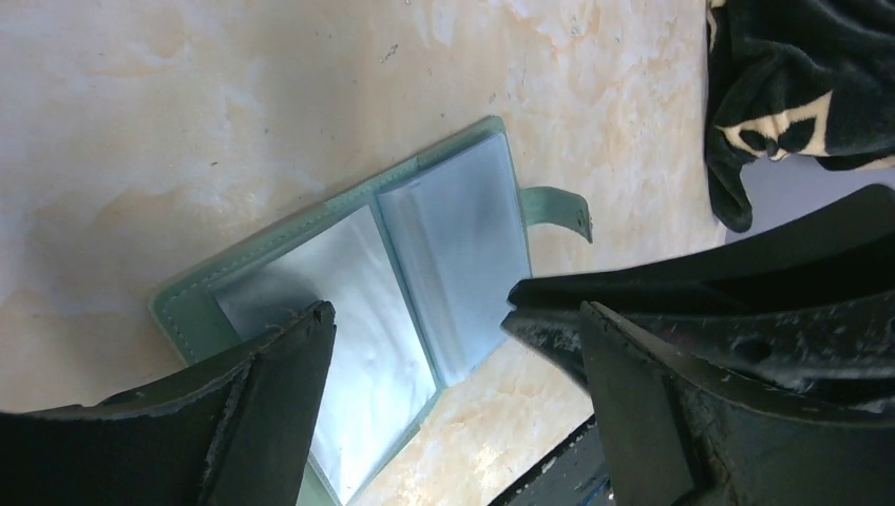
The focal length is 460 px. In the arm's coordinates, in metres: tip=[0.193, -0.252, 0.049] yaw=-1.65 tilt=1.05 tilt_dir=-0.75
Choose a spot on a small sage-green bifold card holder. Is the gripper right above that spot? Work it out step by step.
Small sage-green bifold card holder: pixel (408, 250)
Going straight down, the gripper lands at: (385, 296)
Error right in the picture ≈ 0.009 m
Error up in the picture ≈ 0.017 m
Picture right, in the arm's axes = (cos(yaw), sin(yaw)) = (cos(-1.65), sin(-1.65)) = (-0.079, -0.997)
Picture up, in the arm's axes = (-sin(yaw), cos(yaw)) = (0.997, -0.079)
Move = error right × picture right + error up × picture up = 0.009 × (-0.079, -0.997) + 0.017 × (0.997, -0.079) = (0.016, -0.010) m
New position = tip + move = (0.193, -0.252) + (0.016, -0.010) = (0.209, -0.262) m
Length of the move = √(0.016² + (-0.010)²) = 0.019 m
Lined up (within 0.02 m)? 0.019 < 0.02, so yes
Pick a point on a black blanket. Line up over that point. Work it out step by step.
Black blanket: pixel (800, 52)
Going straight down, the gripper lands at: (385, 296)
Error right in the picture ≈ 0.407 m
Error up in the picture ≈ 0.168 m
Picture right, in the arm's axes = (cos(yaw), sin(yaw)) = (cos(-1.65), sin(-1.65)) = (-0.079, -0.997)
Picture up, in the arm's axes = (-sin(yaw), cos(yaw)) = (0.997, -0.079)
Move = error right × picture right + error up × picture up = 0.407 × (-0.079, -0.997) + 0.168 × (0.997, -0.079) = (0.135, -0.419) m
New position = tip + move = (0.193, -0.252) + (0.135, -0.419) = (0.328, -0.671) m
Length of the move = √(0.135² + (-0.419)²) = 0.440 m
Lined up already (within 0.02 m)? 0.440 ≥ 0.02, so no
